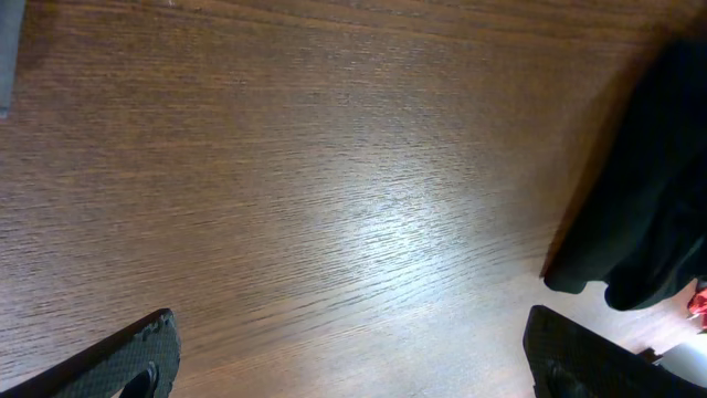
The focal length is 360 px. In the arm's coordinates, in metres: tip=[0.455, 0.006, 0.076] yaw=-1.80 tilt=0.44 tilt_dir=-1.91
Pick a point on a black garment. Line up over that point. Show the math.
Black garment: pixel (634, 247)
Spot straight below the gripper: (272, 190)
Offset right in the image ~ 0.278 m
Offset up in the image ~ -0.093 m
Image right, in the arm's axes = (cos(yaw), sin(yaw)) = (cos(-1.80), sin(-1.80)) = (-0.227, -0.974)
Image up, in the arm's axes = (-sin(yaw), cos(yaw)) = (0.974, -0.227)
Move = offset right * image right + offset up * image up = 0.278 * (-0.227, -0.974) + (-0.093) * (0.974, -0.227) = (-0.154, -0.250) m
Target = tip + move = (0.455, 0.006) + (-0.154, -0.250) = (0.301, -0.244) m
Distance to move = sqrt((-0.154)**2 + (-0.250)**2) = 0.294 m
Lined up before the move (within 0.02 m)? 0.294 >= 0.02, so no
